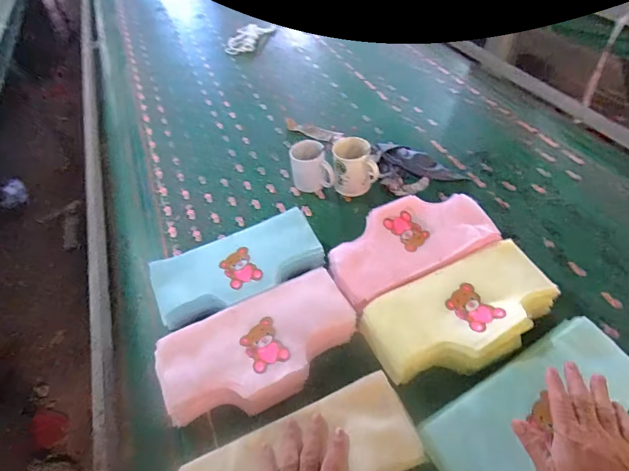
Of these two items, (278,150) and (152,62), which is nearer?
(278,150)

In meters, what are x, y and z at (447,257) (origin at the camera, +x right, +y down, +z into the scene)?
(0.243, 0.040, 0.707)

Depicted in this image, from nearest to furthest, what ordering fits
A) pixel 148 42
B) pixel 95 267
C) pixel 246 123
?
1. pixel 95 267
2. pixel 246 123
3. pixel 148 42

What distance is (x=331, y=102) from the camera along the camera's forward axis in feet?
4.095

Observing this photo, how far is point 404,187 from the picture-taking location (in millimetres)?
944

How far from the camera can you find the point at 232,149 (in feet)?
3.729

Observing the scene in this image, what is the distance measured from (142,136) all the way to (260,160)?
0.429m

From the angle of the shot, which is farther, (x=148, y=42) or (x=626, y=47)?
(x=148, y=42)

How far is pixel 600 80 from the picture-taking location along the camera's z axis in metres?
1.575

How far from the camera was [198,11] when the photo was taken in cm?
196.5

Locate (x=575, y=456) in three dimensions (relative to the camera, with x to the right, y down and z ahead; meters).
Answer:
(0.284, 0.240, 0.423)

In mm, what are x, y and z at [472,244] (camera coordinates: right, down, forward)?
(290, 16, 715)

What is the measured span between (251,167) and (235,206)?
155 millimetres

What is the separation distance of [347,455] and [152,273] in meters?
0.499

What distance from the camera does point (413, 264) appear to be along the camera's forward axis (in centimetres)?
70.7

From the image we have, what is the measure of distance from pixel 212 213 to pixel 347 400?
573mm

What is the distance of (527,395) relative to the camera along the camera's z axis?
20.90 inches

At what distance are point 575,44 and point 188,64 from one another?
1.581 m

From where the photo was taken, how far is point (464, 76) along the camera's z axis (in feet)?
4.320

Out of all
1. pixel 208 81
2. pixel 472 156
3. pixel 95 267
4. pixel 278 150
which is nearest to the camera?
pixel 95 267

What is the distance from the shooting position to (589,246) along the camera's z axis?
2.539 ft

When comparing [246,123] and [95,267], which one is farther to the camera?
[246,123]

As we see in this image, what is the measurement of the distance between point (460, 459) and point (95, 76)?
5.986 ft
